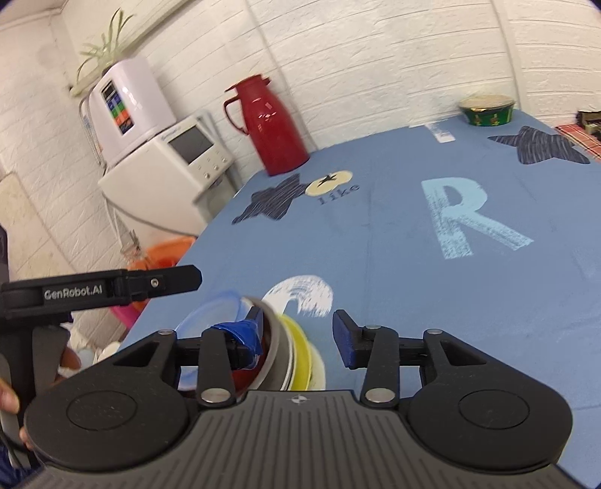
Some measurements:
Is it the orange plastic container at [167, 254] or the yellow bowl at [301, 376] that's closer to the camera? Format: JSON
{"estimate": "yellow bowl"}
